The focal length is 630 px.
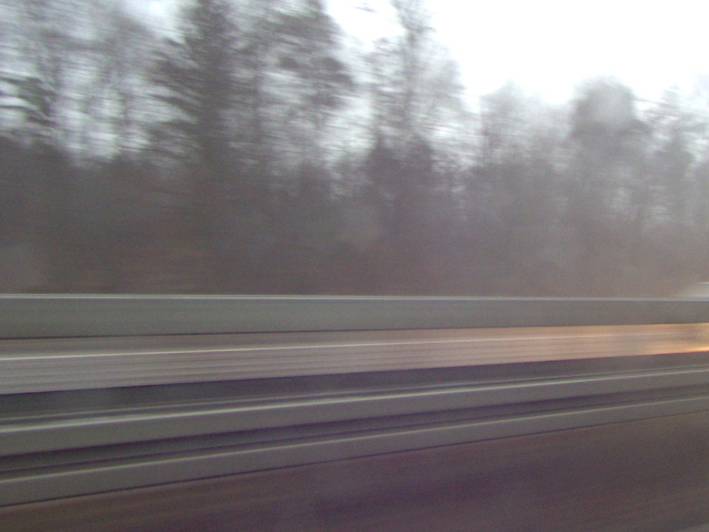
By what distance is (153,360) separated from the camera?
3351mm

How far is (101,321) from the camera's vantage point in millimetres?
3080

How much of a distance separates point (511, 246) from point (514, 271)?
159 centimetres

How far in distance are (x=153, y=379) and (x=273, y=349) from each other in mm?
675

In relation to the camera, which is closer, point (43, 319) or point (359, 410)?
point (43, 319)

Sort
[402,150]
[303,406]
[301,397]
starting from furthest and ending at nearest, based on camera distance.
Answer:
1. [402,150]
2. [301,397]
3. [303,406]

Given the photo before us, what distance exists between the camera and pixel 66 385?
335 centimetres

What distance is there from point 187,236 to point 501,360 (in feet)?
98.3

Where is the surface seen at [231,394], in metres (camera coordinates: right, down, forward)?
(-0.72, 0.74, 3.88)

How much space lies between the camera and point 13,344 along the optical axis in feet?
9.93

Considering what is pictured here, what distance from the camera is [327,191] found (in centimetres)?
3319

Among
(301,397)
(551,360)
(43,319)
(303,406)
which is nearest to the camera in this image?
(43,319)

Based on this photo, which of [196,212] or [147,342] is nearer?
[147,342]

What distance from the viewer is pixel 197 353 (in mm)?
3213

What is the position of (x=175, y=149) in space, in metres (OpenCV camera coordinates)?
(-7.82, -4.98, 29.55)

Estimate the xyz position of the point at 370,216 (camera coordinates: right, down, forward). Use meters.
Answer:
(0.93, -2.60, 34.57)

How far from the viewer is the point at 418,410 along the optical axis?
353 cm

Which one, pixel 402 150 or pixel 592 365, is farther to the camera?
pixel 402 150

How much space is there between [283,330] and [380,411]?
2.20 ft

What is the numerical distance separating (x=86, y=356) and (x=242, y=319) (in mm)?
707

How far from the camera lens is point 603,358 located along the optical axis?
16.7 feet

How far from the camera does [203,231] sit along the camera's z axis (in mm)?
35163

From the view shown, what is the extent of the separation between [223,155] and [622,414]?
28.1 meters
